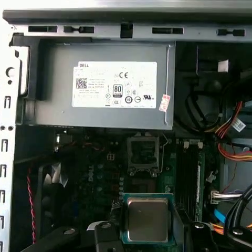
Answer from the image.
Figure out the length of the grey power supply box @ (105, 84).
[A] 12.2 centimetres [B] 22.3 centimetres [C] 6.6 centimetres
[A]
Check which of the open socket @ (142, 153) and the grey power supply box @ (105, 84) is farther from the camera.
[A] the grey power supply box [B] the open socket
[B]
Based on this photo, what's the distance between the cpu @ (147, 219) and the open socket @ (142, 153)?
[A] 11.0 centimetres [B] 30.5 centimetres [C] 18.3 centimetres [D] 6.6 centimetres
[C]
